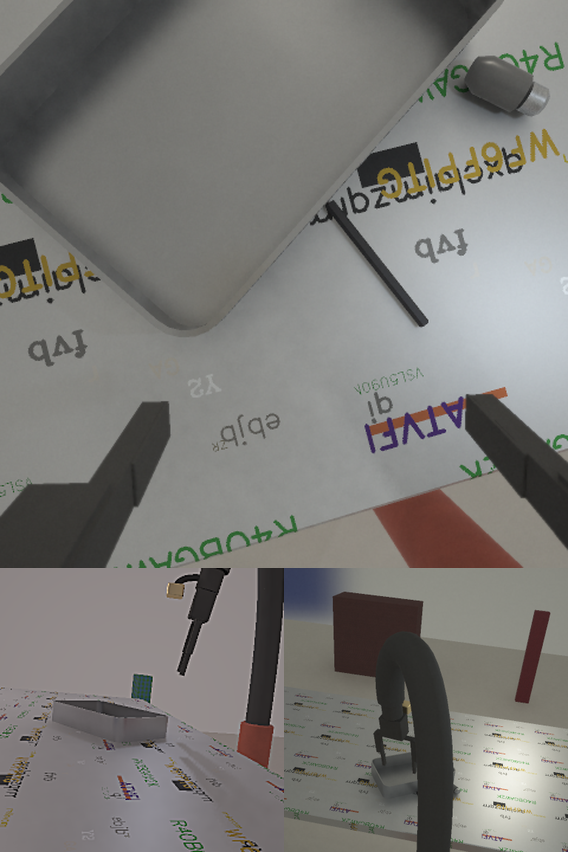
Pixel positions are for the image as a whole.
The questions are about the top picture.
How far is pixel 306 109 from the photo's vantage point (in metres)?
0.298

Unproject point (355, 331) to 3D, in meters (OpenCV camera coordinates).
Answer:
(0.039, 0.026, 0.298)

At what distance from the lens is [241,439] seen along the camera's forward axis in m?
0.292

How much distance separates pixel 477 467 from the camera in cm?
30.1

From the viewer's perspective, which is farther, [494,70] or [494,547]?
[494,547]

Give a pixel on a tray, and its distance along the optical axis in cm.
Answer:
(200,130), 29.3 cm

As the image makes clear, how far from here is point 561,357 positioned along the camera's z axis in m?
0.307

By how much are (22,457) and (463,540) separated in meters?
0.429

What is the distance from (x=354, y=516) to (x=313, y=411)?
0.887 m

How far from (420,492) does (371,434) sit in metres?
0.042

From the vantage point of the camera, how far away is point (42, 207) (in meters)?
0.280

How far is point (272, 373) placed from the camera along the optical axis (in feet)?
0.965

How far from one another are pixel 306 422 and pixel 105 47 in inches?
9.04

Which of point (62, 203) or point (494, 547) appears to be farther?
point (494, 547)

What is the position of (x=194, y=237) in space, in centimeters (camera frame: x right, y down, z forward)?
(-4.8, -2.5, 29.1)

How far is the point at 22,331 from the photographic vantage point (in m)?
0.285

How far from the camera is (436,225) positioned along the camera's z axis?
0.998ft

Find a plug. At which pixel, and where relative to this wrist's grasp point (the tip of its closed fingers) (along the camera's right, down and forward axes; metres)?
(505, 85), offset (0.108, -0.143, 0.132)
